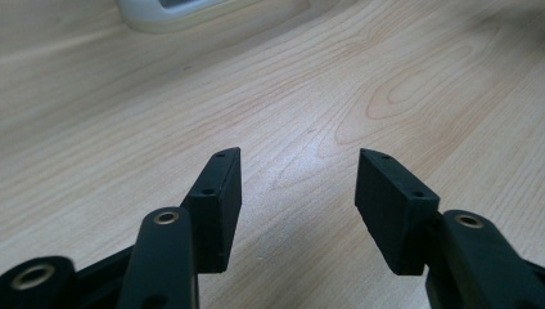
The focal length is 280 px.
Question: As seen in the photo, which lies farther from the camera: the spot at column 232, row 103 or the spot at column 446, row 186?
Answer: Comparing how far the spot at column 232, row 103 and the spot at column 446, row 186 are from the camera, the farther is the spot at column 232, row 103.

Question: As seen in the photo, which lies farther from the camera: the spot at column 297, row 242 or the spot at column 489, row 196?
Answer: Comparing how far the spot at column 297, row 242 and the spot at column 489, row 196 are from the camera, the farther is the spot at column 489, row 196.

Question: As seen in the photo, which lies farther from the camera: the spot at column 73, row 250 or the spot at column 451, row 152?
Answer: Comparing how far the spot at column 73, row 250 and the spot at column 451, row 152 are from the camera, the farther is the spot at column 451, row 152.

Question: Any idea how far the spot at column 451, row 152 is from the spot at column 489, row 196 (inches)?
Answer: The Euclidean distance from the spot at column 451, row 152 to the spot at column 489, row 196 measures 1.2 inches.

Question: Estimate how far from the lens the spot at column 13, row 112 is. Measure in inches.
Answer: The depth of the spot at column 13, row 112 is 6.1 inches.

